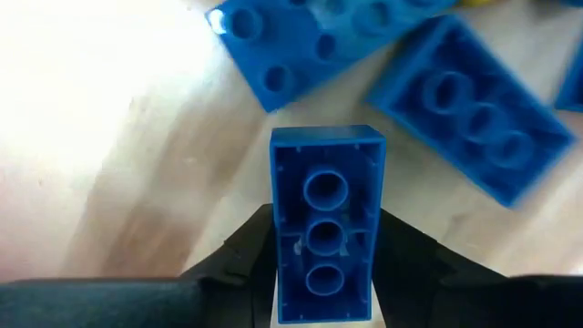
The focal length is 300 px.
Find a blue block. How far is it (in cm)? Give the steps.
Position in the image: (326, 158)
Endpoints: (275, 225), (378, 223)
Size in the image = √((378 - 275)² + (225 - 223)²) = 103 px
True size ≈ 2.9 cm
Distance from the camera = focal length × true size / size in the image = 300 × 2.9 / 103 = 8.4 cm
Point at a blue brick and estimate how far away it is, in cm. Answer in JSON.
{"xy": [294, 40], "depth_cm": 7.9}
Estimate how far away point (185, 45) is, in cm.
9.4
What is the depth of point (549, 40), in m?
0.107
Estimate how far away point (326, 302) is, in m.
0.094
